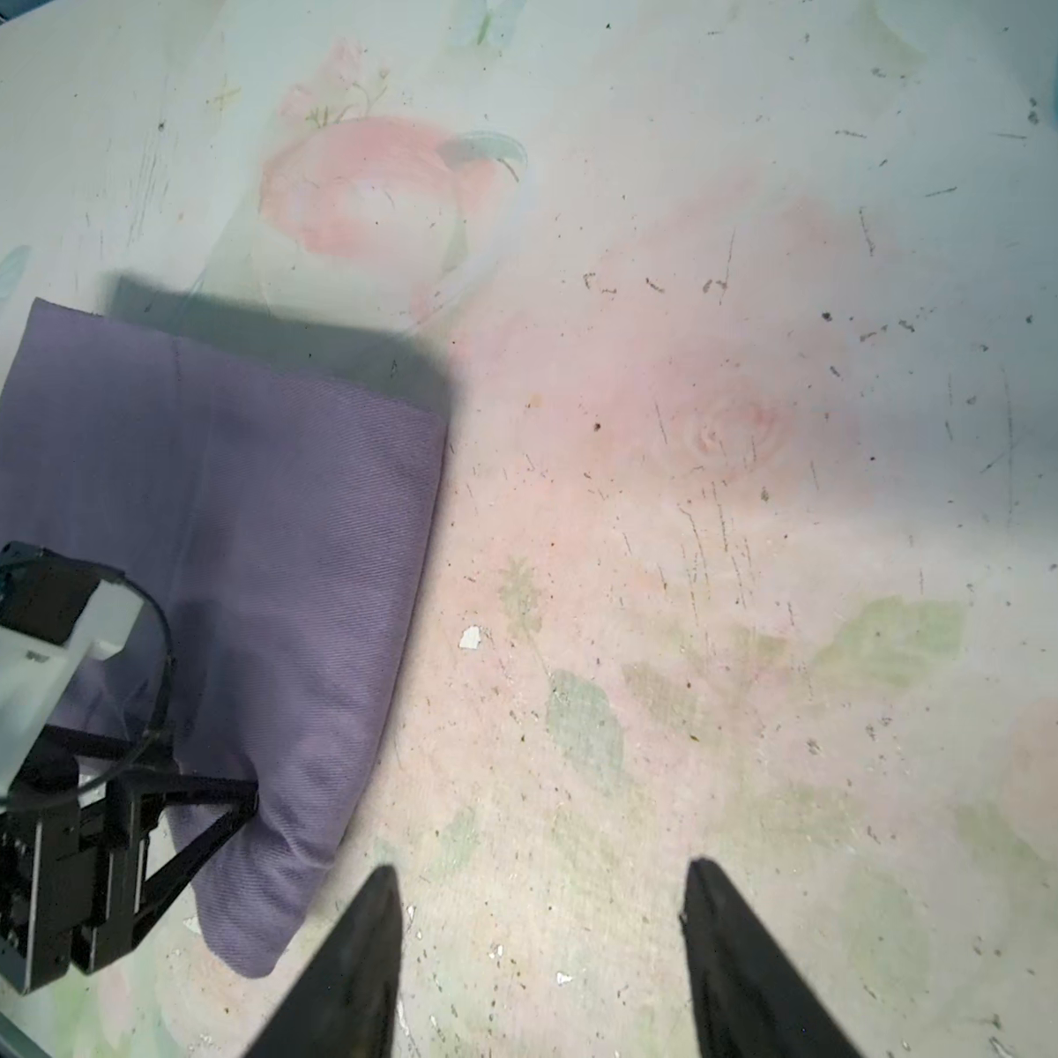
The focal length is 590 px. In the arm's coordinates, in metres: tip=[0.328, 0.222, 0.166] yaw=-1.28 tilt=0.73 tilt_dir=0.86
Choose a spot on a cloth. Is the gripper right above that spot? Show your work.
Cloth: at (248, 482)
Where the gripper would land: (693, 733)
Offset right in the image ≈ -0.209 m
Offset up in the image ≈ 0.106 m
Image right, in the arm's axes = (cos(yaw), sin(yaw)) = (cos(-1.28), sin(-1.28)) = (0.287, -0.958)
Image up, in the arm's axes = (-sin(yaw), cos(yaw)) = (0.958, 0.287)
Move = offset right × image right + offset up × image up = -0.209 × (0.287, -0.958) + 0.106 × (0.958, 0.287) = (0.042, 0.231) m
Goal = tip + move = (0.328, 0.222) + (0.042, 0.231) = (0.370, 0.453) m
Length of the move = √(0.042² + 0.231²) = 0.235 m
Lined up (within 0.02 m)? 0.235 ≥ 0.02, so no
